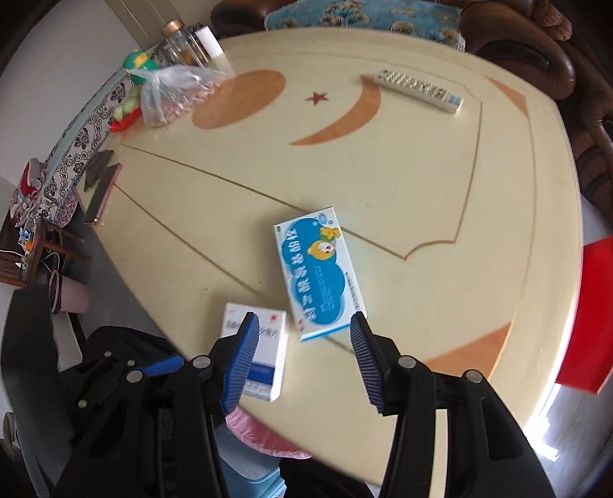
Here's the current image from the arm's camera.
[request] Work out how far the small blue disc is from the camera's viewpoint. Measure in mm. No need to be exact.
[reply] I can't spot any small blue disc.
